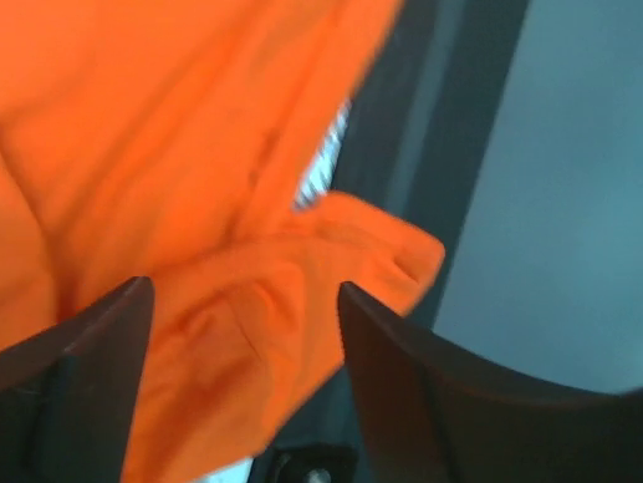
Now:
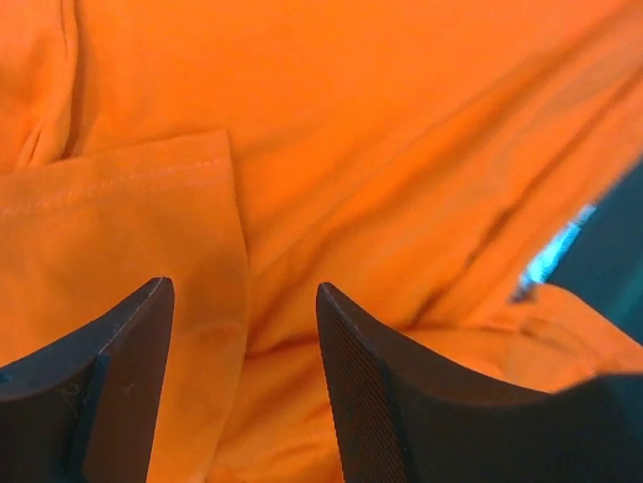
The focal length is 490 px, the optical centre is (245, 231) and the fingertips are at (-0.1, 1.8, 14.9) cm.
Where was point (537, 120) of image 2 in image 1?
[270, 47]
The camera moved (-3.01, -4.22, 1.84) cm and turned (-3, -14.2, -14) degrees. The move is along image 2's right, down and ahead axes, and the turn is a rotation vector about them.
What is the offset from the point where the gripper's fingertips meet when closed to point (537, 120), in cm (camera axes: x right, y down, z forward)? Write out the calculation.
In image 1: (270, 47)
Lens distortion: small
Without the rotation = (270, 47) rotated by (3, 14.2, 14) degrees = (449, 34)
Shift in x = 449 − 537 = -88 px
Pixels from centre = 449 − 245 = 204 px
Depth = (focal length × move right − pixels from centre × move ahead) / shift = (490 × (-3.01) − 204 × 1.84) / (-88) = (-1474.9 − 375.36) / (-88) = -1850.26 / (-88) = 21.0 cm
Right of the camera ≈ 12.8 cm
Down from the camera ≈ -4.8 cm
Offset = (right, down, depth) − fingertips = (12.8, -4.8, 21.0) − (-0.1, 1.8, 14.9) = (12.9, -6.6, 6.1) cm
Between the fingers? no
